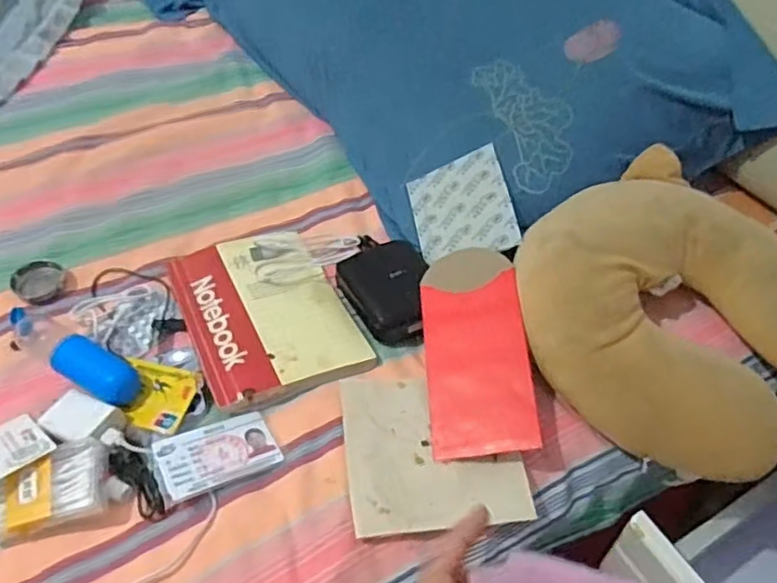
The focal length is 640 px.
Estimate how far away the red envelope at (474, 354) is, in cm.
55.1
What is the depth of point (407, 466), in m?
0.51
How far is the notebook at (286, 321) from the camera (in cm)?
59.1
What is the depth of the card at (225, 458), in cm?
49.1
